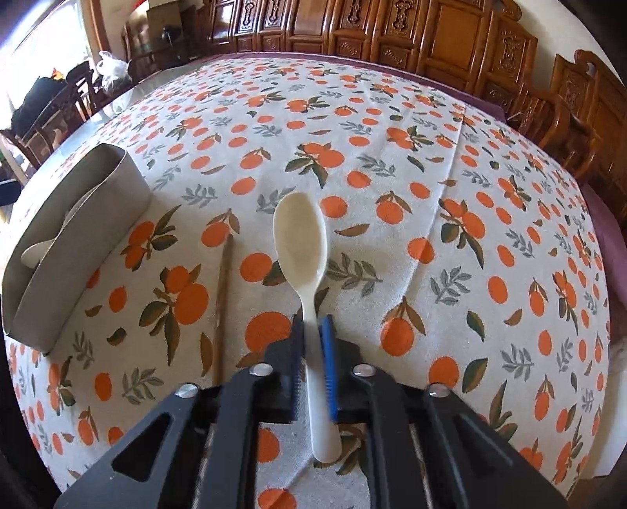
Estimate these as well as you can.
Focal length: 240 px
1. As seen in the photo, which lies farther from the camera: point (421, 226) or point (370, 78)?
point (370, 78)
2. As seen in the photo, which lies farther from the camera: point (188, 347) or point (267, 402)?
point (188, 347)
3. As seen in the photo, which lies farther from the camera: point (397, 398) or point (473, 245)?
point (473, 245)
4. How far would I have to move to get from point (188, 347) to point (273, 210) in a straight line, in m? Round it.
0.11
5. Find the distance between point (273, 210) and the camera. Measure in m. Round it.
0.17
